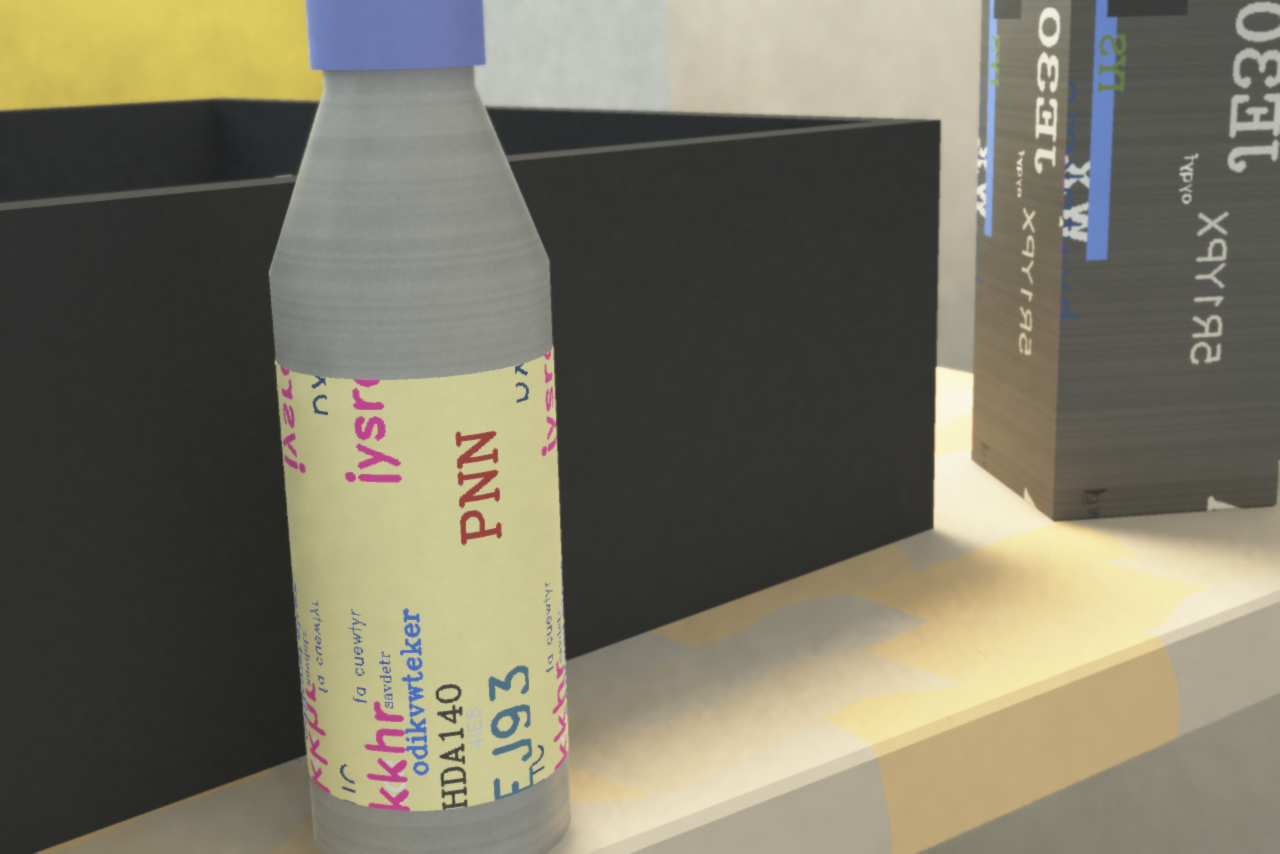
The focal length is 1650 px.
Now determine: point (814,185) or the bottle at (420,451), which is farther from the camera?
point (814,185)
If you measured straight from the bottle at (420,451) to point (43,847) with a ruler, what would you get, in millimetres? Number only.
113
Is point (532,511) more than 500 mm from where the picture was taken?
No.
Depth reading at point (1048,763), in millimetres? Number only.
383
